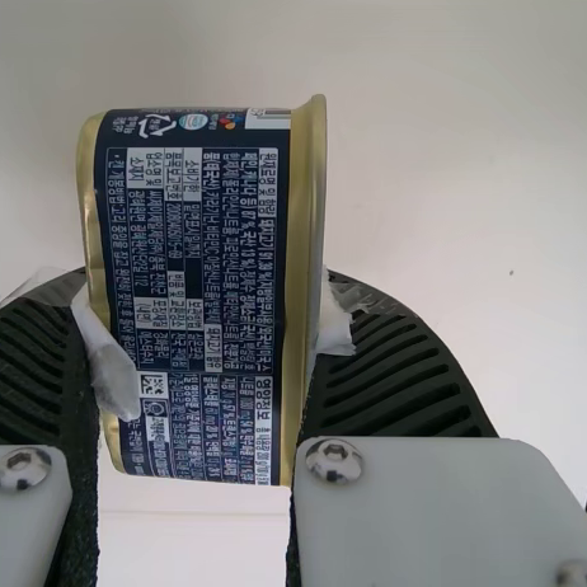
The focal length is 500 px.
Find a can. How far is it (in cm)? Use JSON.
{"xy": [201, 200], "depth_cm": 9.5}
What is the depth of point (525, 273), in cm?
23.5
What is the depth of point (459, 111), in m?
0.215
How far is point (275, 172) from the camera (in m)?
0.092
